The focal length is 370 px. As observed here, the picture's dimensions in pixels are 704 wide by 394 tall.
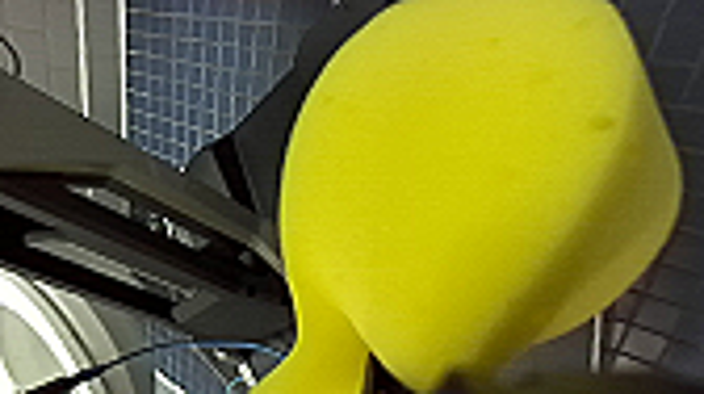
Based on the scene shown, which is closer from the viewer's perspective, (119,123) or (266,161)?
(266,161)

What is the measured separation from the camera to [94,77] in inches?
39.29

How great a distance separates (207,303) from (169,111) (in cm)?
83.6

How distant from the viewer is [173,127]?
0.984 metres

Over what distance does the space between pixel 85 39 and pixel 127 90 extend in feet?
0.504

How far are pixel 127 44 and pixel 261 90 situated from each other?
51.1 cm

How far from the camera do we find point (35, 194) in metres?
0.214

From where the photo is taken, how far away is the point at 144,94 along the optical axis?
3.346 feet

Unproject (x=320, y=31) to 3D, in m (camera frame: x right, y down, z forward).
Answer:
(-0.024, -0.188, 0.405)

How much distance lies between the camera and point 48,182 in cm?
22.0

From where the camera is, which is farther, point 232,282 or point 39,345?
point 39,345

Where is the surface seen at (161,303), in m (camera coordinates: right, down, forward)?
(-0.157, 0.090, 0.316)

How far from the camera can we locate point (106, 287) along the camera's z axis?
293 millimetres

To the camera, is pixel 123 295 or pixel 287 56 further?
pixel 287 56

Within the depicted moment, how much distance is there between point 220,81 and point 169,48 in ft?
0.650

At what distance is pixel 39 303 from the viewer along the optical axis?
0.588m

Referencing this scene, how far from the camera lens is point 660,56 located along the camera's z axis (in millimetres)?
463

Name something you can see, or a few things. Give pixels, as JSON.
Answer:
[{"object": "sponge", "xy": [463, 190]}]
